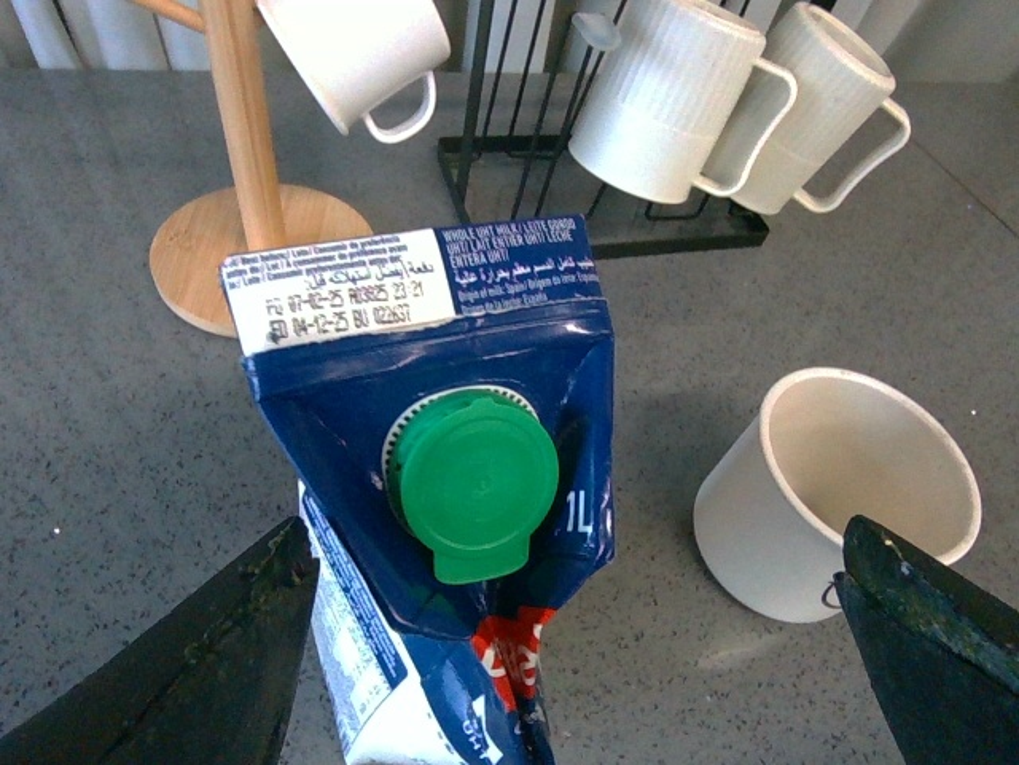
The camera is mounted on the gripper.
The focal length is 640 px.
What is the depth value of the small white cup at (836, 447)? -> Roughly 317 millimeters.
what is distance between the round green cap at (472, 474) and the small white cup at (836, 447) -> I get 266 millimeters.
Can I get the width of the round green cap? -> It measures about 30 millimeters.
